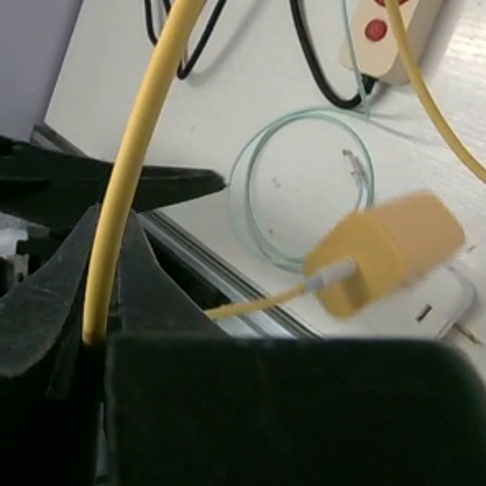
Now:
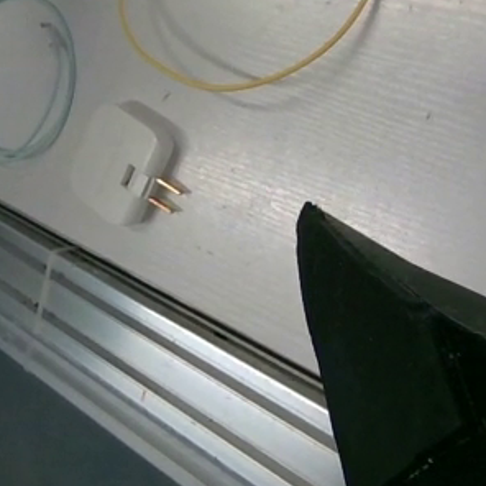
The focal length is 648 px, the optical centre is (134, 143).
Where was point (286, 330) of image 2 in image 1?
out of view
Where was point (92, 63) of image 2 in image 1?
[392, 198]
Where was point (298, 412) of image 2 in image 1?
out of view
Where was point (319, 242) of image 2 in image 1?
on the gripper
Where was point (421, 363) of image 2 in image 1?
on the gripper
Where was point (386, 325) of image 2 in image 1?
on the gripper
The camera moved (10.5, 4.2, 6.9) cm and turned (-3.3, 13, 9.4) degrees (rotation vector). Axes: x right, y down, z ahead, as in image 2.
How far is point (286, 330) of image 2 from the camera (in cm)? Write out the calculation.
Match in image 1: out of view, so can't triangulate
Estimated depth: about 33.0 cm
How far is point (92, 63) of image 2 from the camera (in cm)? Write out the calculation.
Match in image 1: (392, 198)
Lens distortion: small
Without the rotation = (392, 198) rotated by (3.3, -13, -9.4) degrees = (236, 130)
Shift in x = 236 - 92 = 144 px
Pixels from centre = 236 - 134 = 102 px
Depth = (focal length * move right - pixels from centre * move ahead) / shift = (648 * 10.5 - 102 * 6.9) / 144 = (6804 - 703.8) / 144 = 6100.2 / 144 = 42.4 cm
